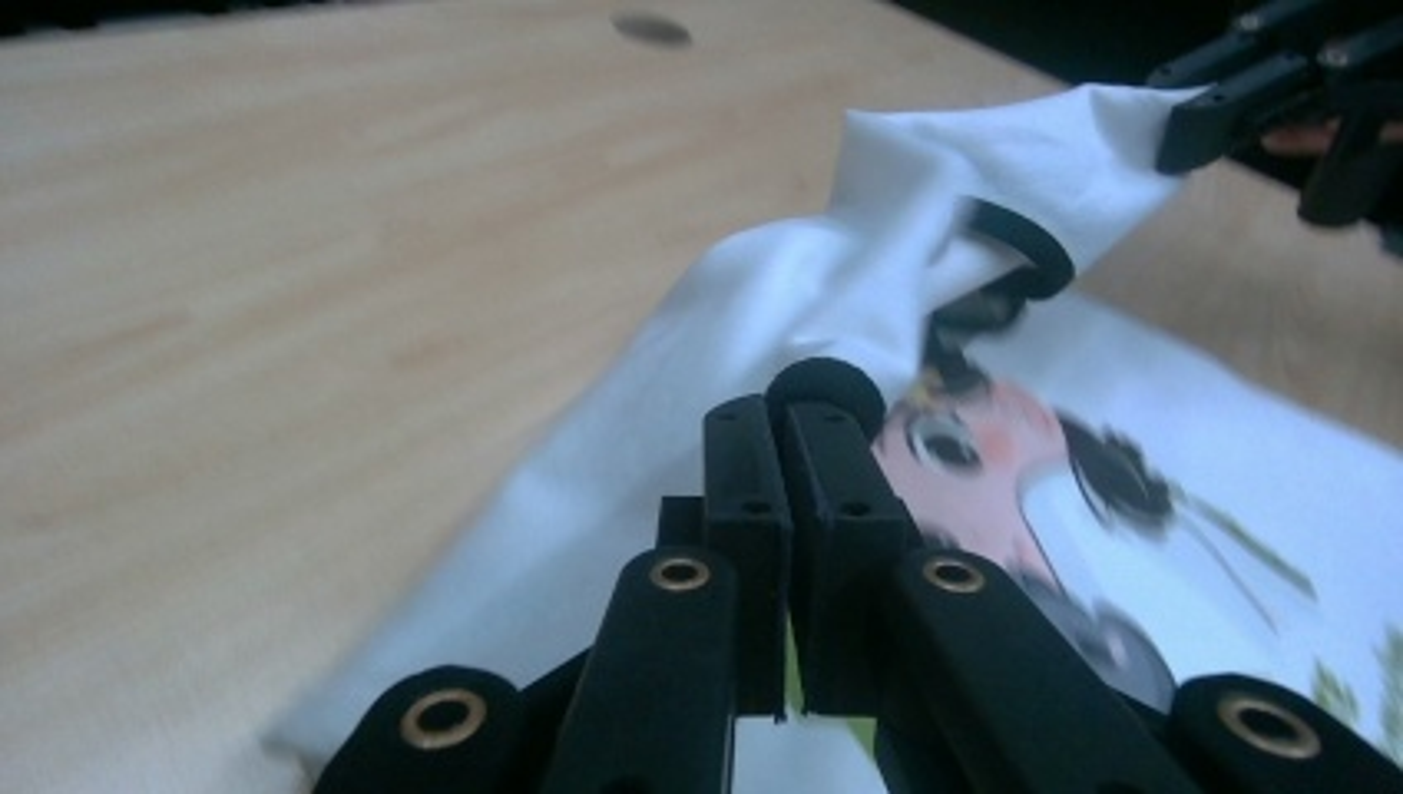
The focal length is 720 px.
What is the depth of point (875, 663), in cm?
7.5
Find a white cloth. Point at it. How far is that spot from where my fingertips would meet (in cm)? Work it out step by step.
Where the fingertips would meet: at (762, 445), depth ≈ 11.4 cm
White cloth: at (822, 286), depth ≈ 17.7 cm
Ahead = object depth - fingertip depth = 17.7 - 11.4 = 6.3 cm
Right of the fingertips ≈ 2.0 cm
Down from the fingertips ≈ -3.5 cm
Distance = sqrt(ahead^2 + right^2 + down^2) = sqrt(6.3^2 + 2.0^2 + (-3.5)^2) = 7.5 cm
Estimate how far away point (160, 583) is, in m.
0.157
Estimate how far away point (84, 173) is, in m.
0.247
